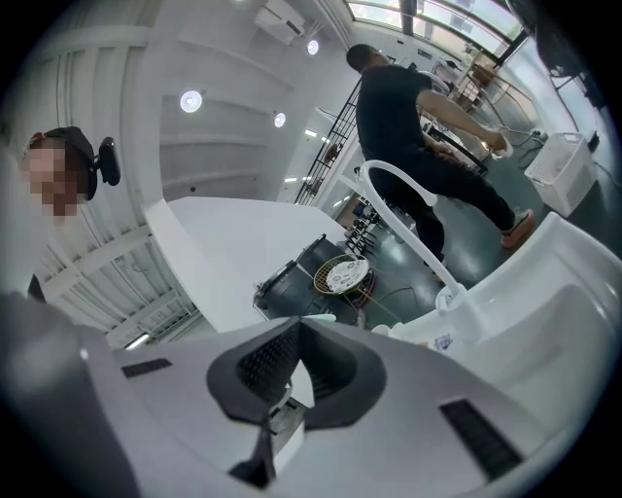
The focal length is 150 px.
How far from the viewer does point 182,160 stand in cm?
355.9

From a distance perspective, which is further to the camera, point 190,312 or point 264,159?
point 264,159

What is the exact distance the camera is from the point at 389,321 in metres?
1.109

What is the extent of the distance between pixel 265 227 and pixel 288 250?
69.2 cm

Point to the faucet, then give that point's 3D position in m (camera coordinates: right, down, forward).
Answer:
(397, 226), at (0.121, -0.030, 0.172)

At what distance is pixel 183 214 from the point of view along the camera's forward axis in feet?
7.160

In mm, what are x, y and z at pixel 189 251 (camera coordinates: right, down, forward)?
(-861, 16, 930)

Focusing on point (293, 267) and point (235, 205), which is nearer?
point (293, 267)

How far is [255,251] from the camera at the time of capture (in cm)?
221.6

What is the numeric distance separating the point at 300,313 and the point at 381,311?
31.12 inches

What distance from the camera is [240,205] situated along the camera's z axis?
2975 mm

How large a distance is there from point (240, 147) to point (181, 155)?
7.475ft

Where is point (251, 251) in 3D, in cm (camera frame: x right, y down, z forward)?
(-82.9, 3.4, 219.2)

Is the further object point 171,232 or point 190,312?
point 190,312

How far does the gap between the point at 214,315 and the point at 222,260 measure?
51.73 inches

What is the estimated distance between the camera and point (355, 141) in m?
4.489

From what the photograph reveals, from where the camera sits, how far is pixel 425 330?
259mm

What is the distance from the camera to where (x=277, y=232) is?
2.762 metres
